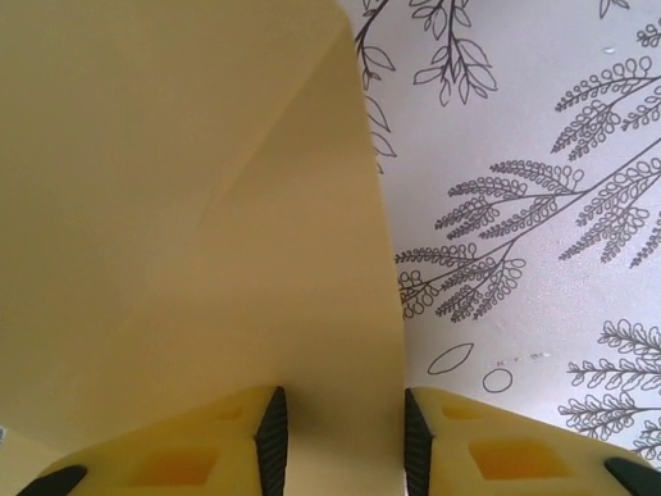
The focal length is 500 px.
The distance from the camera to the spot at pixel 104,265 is 0.109 meters.
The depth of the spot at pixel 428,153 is 0.098 meters.
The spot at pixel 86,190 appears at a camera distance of 0.105 meters.
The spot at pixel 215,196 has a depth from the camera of 0.102 meters.
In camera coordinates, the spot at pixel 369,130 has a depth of 0.098 meters.
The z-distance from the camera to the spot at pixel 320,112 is 0.096 meters.
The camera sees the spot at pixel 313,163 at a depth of 0.099 meters.
